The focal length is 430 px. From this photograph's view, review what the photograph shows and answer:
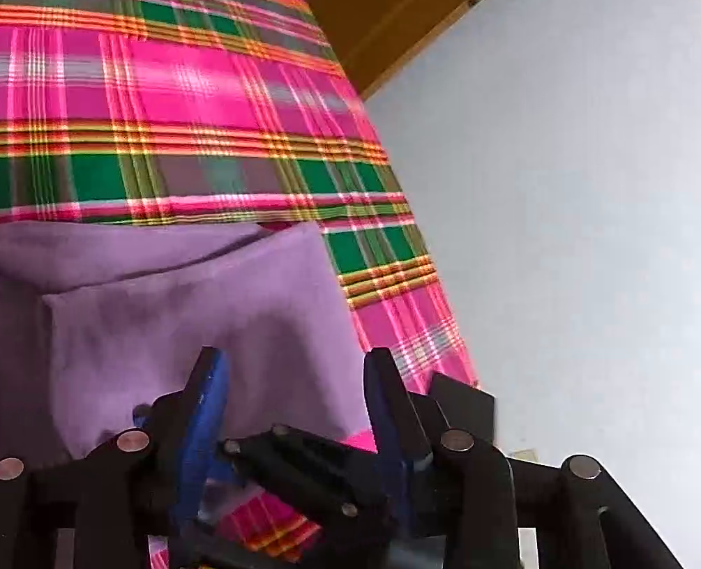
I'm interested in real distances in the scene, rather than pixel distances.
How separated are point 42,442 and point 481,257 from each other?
43.72 inches

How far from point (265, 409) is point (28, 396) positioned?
13.3 centimetres

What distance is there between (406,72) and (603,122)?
0.595 metres

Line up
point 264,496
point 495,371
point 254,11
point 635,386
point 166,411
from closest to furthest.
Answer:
point 166,411 → point 264,496 → point 254,11 → point 635,386 → point 495,371

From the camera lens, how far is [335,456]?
19.6cm

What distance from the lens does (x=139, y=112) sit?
0.273 meters

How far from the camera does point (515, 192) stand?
1040mm

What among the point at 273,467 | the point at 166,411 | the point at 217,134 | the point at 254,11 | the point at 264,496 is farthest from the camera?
the point at 254,11

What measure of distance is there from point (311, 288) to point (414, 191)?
1.028 m

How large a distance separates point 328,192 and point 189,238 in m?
0.167

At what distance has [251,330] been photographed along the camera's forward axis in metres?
0.248

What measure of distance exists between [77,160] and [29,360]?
0.136 metres

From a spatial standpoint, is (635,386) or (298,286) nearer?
(298,286)

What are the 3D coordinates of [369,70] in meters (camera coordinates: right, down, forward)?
(0.066, -0.612, 1.132)

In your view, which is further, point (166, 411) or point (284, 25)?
point (284, 25)

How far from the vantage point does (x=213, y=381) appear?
0.332ft

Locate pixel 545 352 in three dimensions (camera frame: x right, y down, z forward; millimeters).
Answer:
(513, 184, 1046)

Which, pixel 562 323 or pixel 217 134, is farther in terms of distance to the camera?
pixel 562 323

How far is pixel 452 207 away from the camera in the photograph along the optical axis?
46.11 inches

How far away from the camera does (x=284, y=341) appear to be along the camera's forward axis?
10.22 inches

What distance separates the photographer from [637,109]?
79.2 centimetres

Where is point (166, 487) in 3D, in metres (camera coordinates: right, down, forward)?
(-0.033, 0.038, 0.069)

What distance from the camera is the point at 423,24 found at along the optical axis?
38.76 inches
